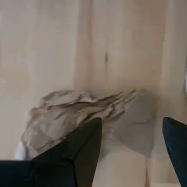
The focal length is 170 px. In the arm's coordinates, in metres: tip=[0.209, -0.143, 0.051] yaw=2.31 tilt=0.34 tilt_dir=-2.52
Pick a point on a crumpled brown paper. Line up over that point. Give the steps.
Crumpled brown paper: at (69, 117)
Spot straight below the gripper: (125, 114)
Gap right in the picture ≈ -0.051 m
Gap up in the picture ≈ -0.001 m
Picture right, in the arm's axes = (cos(yaw), sin(yaw)) = (cos(2.31), sin(2.31)) = (-0.674, 0.739)
Picture up, in the arm's axes = (-sin(yaw), cos(yaw)) = (-0.739, -0.674)
Move = gap right × picture right + gap up × picture up = -0.051 × (-0.674, 0.739) + (-0.001) × (-0.739, -0.674) = (0.035, -0.037) m
Goal = tip + move = (0.209, -0.143) + (0.035, -0.037) = (0.244, -0.180) m
Distance to move = √(0.035² + (-0.037)²) = 0.051 m
Lined up before moving (within 0.02 m)? 0.051 ≥ 0.02, so no
